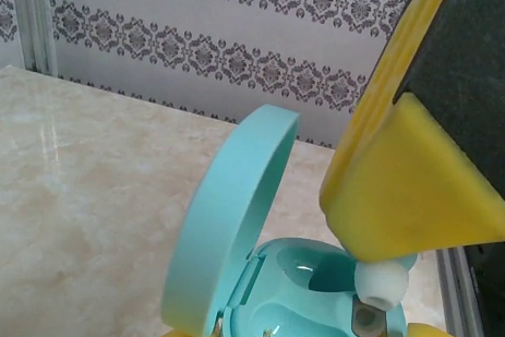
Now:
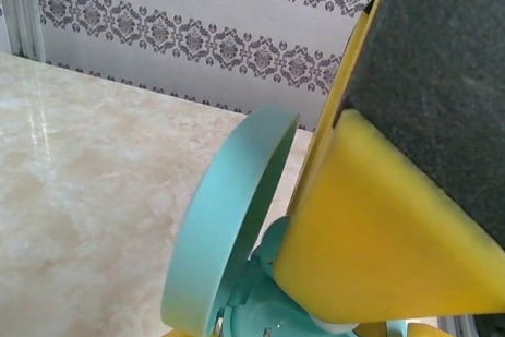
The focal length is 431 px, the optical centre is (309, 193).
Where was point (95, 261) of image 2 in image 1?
[107, 273]
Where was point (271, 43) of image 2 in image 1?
[279, 58]
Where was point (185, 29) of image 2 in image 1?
[195, 45]
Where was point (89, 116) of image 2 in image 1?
[101, 129]
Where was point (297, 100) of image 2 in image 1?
[305, 114]
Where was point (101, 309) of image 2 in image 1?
[114, 322]
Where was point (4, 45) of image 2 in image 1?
[18, 60]
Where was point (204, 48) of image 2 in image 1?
[213, 63]
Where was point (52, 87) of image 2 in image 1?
[65, 101]
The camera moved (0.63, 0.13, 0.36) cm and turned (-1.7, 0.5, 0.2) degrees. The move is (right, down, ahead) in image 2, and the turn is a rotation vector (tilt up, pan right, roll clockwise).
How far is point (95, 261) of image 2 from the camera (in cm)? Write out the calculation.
Match in image 1: (107, 273)
Lens distortion: small
With the camera's turn undone = (107, 273) rotated by (1.7, -0.5, -0.2) degrees = (104, 261)
Disparity in x = 104 - 95 = 9 px, too small to triangulate
Depth by eye ≈ 38.7 cm
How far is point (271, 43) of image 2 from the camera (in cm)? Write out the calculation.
Match in image 1: (279, 58)
Lens distortion: small
With the camera's turn undone = (279, 58) rotated by (1.7, -0.5, -0.2) degrees = (274, 44)
Disparity in x = 274 - 271 = 3 px, too small to triangulate
Depth by eye ≈ 69.8 cm
